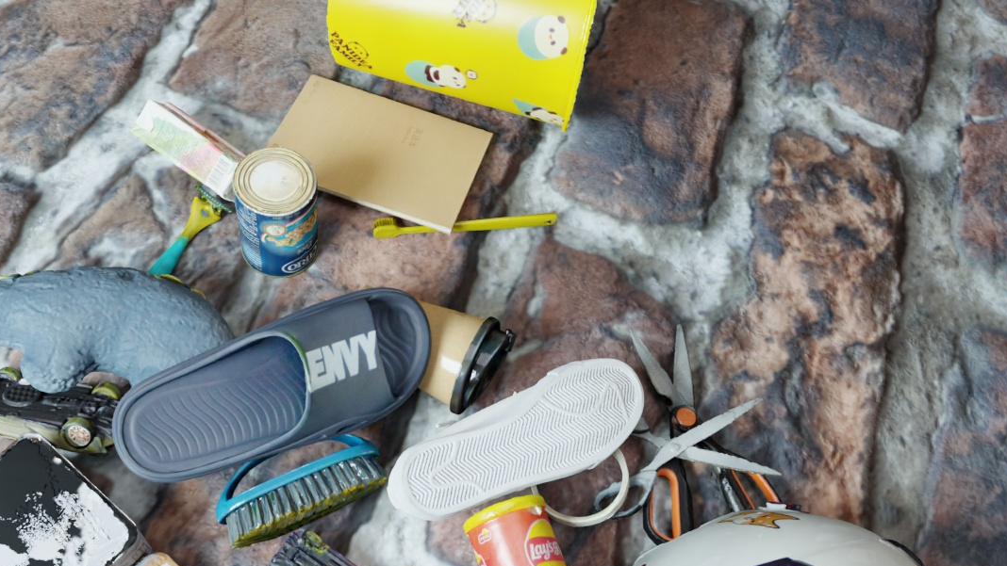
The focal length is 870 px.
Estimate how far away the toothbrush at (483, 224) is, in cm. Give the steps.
Opposite edges: (372, 228), (554, 223)
Actual span parallel to the image plane ≈ 18.6 cm
Apparent span = √((554 - 372)² + (228 - 223)²) = 182 px
Distance from the camera = focal length × actual span / apparent span = 870 × 18.6 / 182 = 88.9 cm
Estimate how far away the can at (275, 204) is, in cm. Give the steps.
Opposite edges: (275, 147), (275, 276)
Actual span parallel to the image plane ≈ 12.0 cm
Apparent span = 276 - 147 = 129 px
Distance from the camera = focal length × actual span / apparent span = 870 × 12.0 / 129 = 80.9 cm
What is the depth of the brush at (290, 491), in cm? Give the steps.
Opposite edges: (215, 515), (377, 462)
Actual span parallel to the image plane ≈ 14.3 cm
Apparent span = √((377 - 215)² + (515 - 462)²) = 170 px
Distance from the camera = focal length × actual span / apparent span = 870 × 14.3 / 170 = 73.2 cm
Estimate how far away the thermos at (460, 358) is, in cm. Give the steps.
Opposite edges: (457, 311), (457, 414)
Actual span parallel to the image plane ≈ 9.3 cm
Apparent span = 414 - 311 = 103 px
Distance from the camera = focal length × actual span / apparent span = 870 × 9.3 / 103 = 78.6 cm
